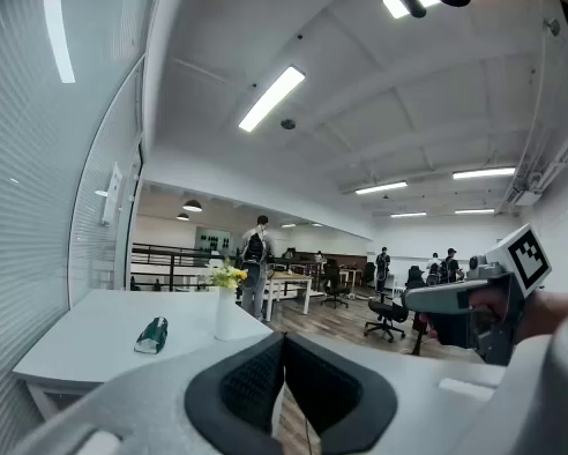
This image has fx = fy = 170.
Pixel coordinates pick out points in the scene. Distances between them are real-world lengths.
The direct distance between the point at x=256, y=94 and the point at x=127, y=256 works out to 341 centimetres.
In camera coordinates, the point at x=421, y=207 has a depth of 461 centimetres.
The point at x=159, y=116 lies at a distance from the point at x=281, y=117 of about 220 centimetres.
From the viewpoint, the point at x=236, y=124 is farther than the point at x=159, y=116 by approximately 96 centimetres.
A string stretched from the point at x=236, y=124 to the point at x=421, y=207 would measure 560 centimetres.
